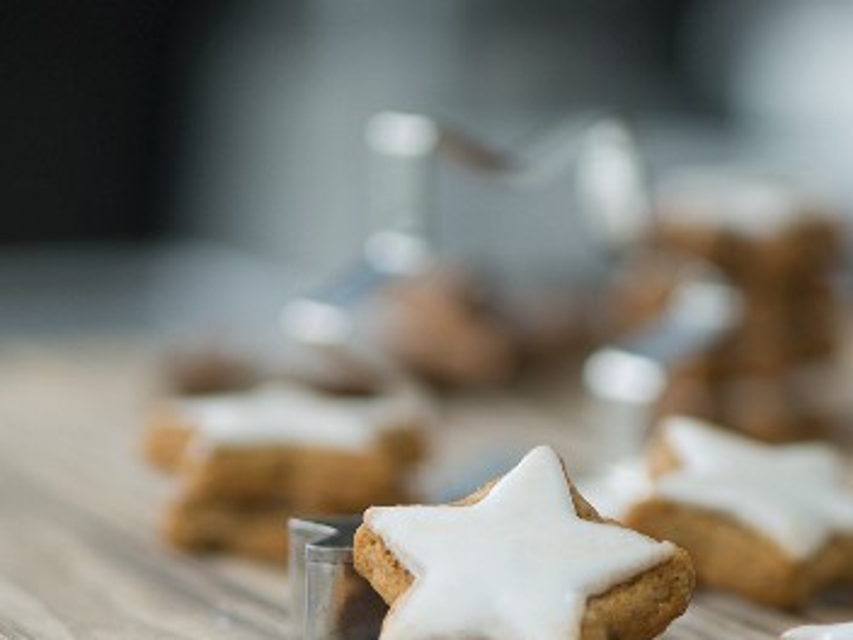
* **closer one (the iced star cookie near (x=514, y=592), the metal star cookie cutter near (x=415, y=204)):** The iced star cookie.
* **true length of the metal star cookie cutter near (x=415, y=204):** 6.8 centimetres.
